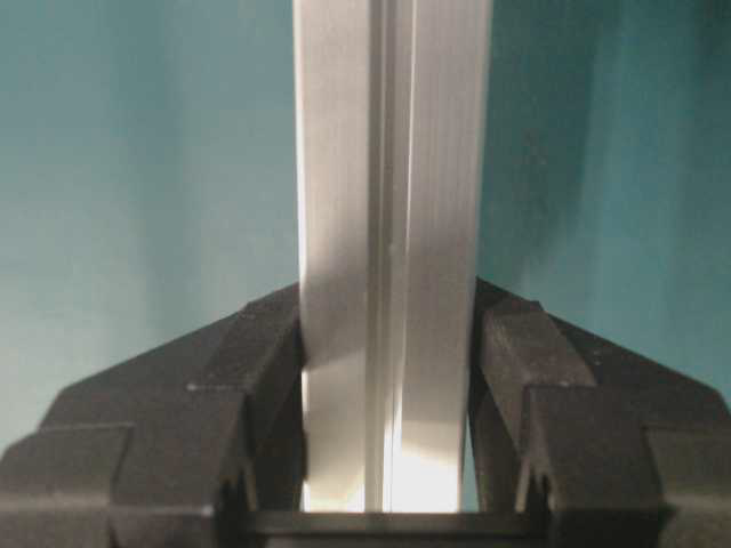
Give an estimate of the distance between the spot at (519,192) and the spot at (105,193). Answer in centimeters. -> 13.6 centimeters.
How far is the spot at (519,192) from me, looking through this camera in centimeters? -> 23.7 centimeters.
Which is further into the scene, the spot at (306,316) or the spot at (584,139)? -> The spot at (584,139).
How far does the camera sit from the spot at (642,22) in centimeters? -> 21.4 centimeters.
Tell me how far into the scene the spot at (199,94) sits, measured from the camera. Answer in centimeters. -> 23.5 centimeters.
